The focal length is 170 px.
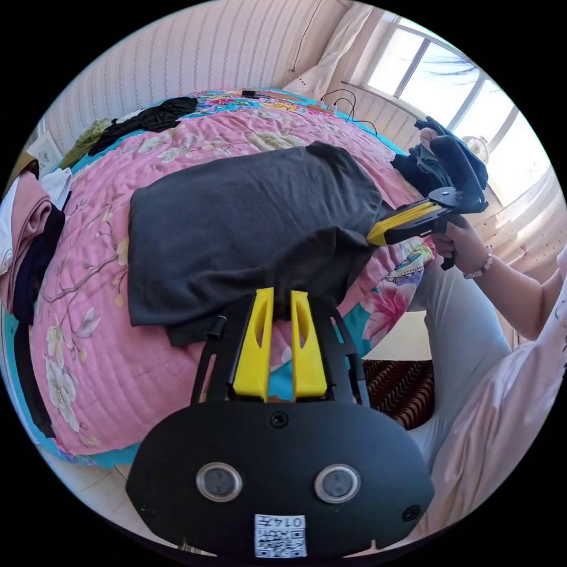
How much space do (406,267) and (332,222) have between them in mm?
167

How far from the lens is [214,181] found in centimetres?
23.1

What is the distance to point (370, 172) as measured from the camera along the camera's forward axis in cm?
35.6

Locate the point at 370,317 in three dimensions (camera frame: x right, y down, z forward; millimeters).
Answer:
(121, 40, 219)

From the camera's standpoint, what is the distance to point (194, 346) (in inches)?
6.12

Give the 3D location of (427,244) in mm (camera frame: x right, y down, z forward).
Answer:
(383, -122, 342)

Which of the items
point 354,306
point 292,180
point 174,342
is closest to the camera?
point 174,342

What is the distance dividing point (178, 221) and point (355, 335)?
0.948ft

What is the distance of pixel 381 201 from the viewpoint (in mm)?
296

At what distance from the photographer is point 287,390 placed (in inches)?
6.72

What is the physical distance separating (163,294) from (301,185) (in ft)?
0.90

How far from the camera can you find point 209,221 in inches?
7.91

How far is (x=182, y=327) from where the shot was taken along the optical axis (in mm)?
155

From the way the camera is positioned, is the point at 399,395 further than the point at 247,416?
Yes

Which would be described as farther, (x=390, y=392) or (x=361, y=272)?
(x=390, y=392)

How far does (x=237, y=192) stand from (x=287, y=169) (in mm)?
126

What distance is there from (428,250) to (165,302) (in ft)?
1.70

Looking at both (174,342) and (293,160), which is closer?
(174,342)

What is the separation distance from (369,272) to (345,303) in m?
0.07

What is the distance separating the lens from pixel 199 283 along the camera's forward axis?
16.6 centimetres

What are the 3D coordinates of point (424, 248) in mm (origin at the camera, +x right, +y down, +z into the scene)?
(336, -99, 314)

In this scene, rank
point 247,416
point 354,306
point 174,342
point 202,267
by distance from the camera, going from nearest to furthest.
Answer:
point 247,416 → point 174,342 → point 202,267 → point 354,306

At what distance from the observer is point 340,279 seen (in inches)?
8.46
